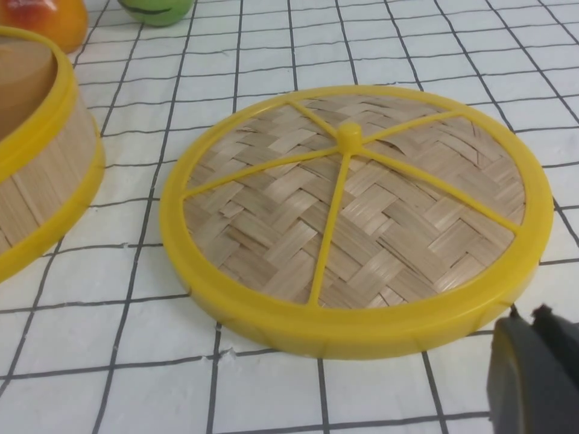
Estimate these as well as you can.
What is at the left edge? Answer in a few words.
Part of a yellow-rimmed round container
The surface at (304, 269) — depth? Roughly is fine.
273mm
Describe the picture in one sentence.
A round woven lid with a yellow rim, spokes and knob lies on a white cloth with a dark grid pattern, with part of a matching round container on the left and orange and green objects at the top left.
what depth is the surface at (163, 404) at
Roughly is fine.
256mm
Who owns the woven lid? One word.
Unknown
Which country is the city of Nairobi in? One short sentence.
Nairobi is in Kenya.
What depth does the camera see the lid seen at (351, 211) at? Roughly is fine.
293mm
